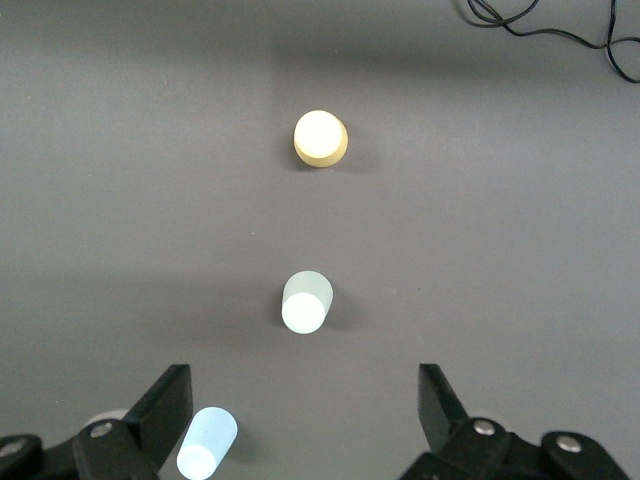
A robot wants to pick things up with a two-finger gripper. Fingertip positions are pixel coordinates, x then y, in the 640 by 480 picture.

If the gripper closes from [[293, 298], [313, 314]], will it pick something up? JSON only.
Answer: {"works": false, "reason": "too_narrow"}

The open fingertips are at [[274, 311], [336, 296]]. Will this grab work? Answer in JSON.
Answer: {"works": true}

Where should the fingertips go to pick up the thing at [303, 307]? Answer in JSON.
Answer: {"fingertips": [[277, 298], [333, 310]]}

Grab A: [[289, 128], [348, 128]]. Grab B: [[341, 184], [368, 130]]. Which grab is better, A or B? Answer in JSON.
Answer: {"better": "A", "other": "misses"}

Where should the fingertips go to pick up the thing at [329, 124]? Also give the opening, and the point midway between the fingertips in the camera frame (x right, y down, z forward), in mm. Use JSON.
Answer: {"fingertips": [[288, 138], [349, 138]], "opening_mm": 78, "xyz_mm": [-5, -131, 490]}

